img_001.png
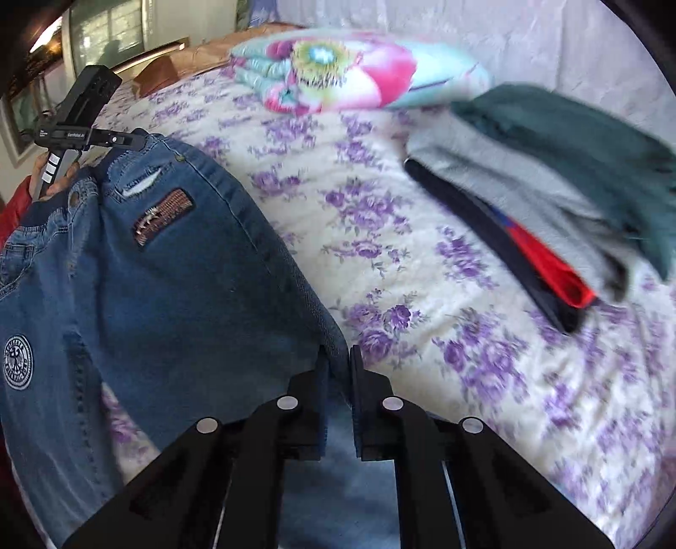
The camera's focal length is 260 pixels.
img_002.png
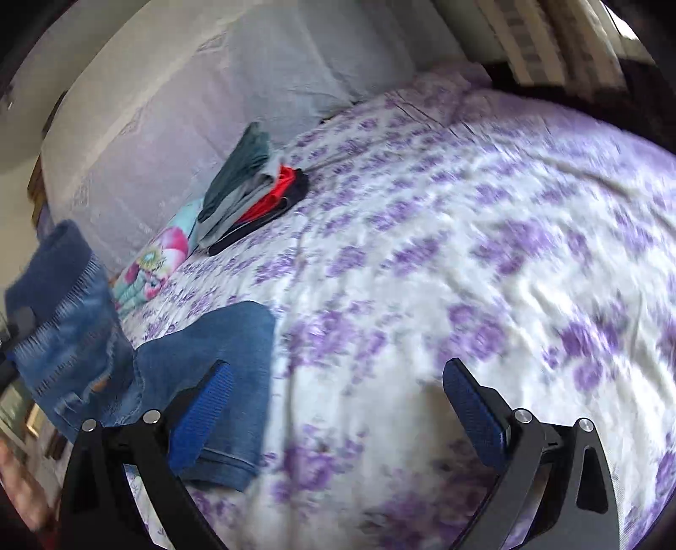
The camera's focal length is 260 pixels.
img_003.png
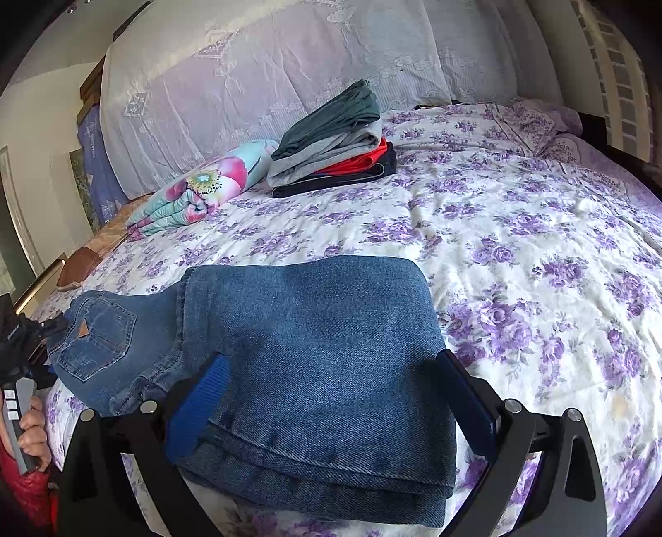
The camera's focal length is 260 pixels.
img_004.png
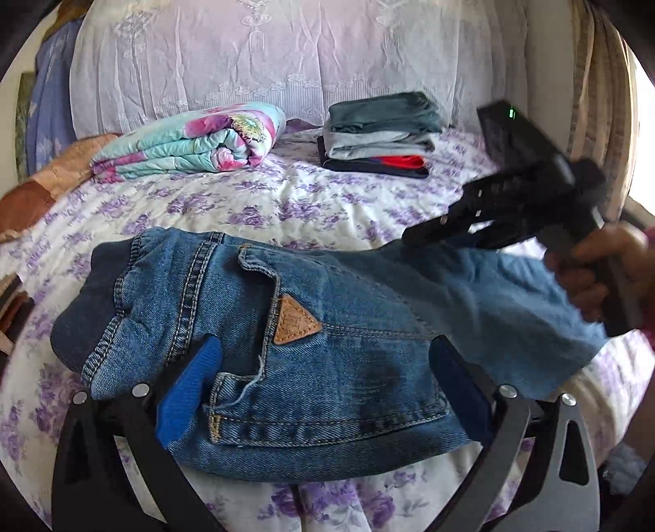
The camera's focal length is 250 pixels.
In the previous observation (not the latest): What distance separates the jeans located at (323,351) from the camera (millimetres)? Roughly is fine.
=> 119
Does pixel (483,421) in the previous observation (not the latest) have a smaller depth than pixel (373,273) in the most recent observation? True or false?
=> True
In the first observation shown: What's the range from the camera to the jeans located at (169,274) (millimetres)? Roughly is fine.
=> 147
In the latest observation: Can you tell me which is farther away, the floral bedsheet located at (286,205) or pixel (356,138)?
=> pixel (356,138)
